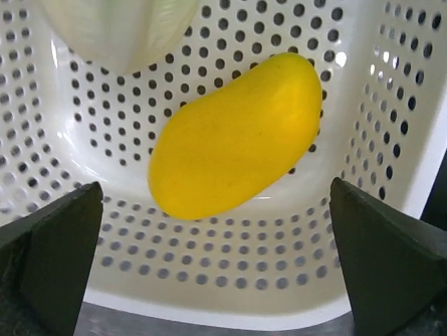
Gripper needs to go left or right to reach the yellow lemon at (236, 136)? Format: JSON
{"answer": "right"}
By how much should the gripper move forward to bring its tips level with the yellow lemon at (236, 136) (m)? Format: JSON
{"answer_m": 0.05}
